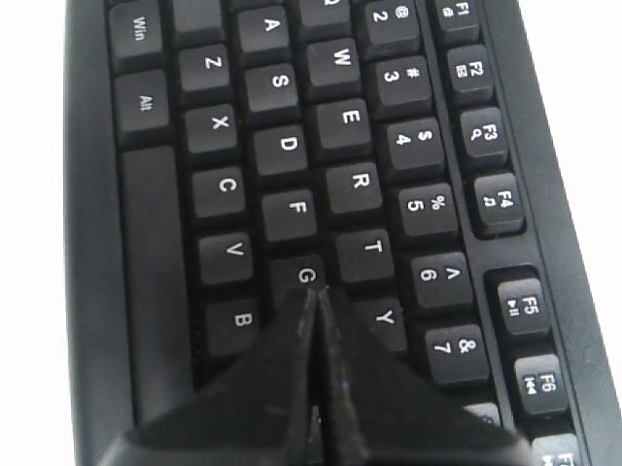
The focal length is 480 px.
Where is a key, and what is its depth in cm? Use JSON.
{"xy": [141, 94], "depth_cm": 14.2}
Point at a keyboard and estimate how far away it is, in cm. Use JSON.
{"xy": [266, 148], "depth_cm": 13.6}
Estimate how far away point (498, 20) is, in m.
0.141
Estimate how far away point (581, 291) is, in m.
0.126
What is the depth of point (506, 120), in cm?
13.6
